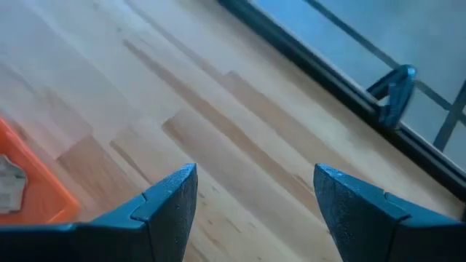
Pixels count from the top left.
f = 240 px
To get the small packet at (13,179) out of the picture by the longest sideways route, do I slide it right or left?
right
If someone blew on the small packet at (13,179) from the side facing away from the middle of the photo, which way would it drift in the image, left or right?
right
